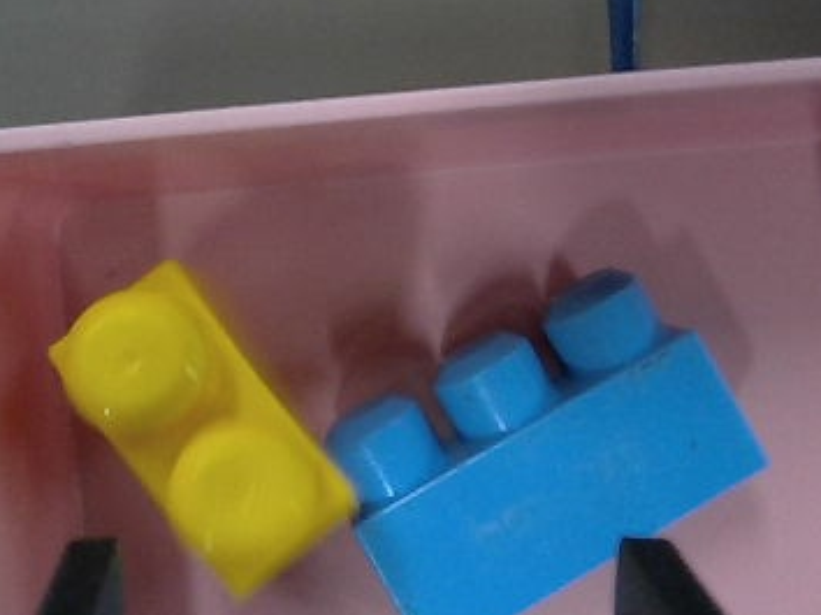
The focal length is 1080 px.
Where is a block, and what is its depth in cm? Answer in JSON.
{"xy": [585, 453], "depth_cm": 25.7}
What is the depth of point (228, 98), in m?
0.29
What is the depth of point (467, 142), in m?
0.24
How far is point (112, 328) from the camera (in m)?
0.23
